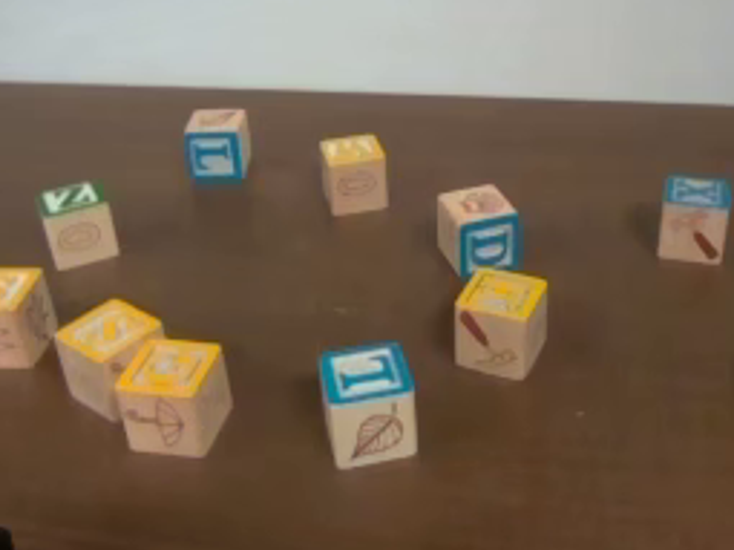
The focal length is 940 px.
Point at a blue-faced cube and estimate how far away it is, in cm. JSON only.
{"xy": [695, 211], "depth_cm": 44.0}
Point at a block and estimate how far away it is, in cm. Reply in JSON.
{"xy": [171, 387], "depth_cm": 33.2}
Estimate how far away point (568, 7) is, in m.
0.597
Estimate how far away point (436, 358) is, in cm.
39.0
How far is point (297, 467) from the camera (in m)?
0.337
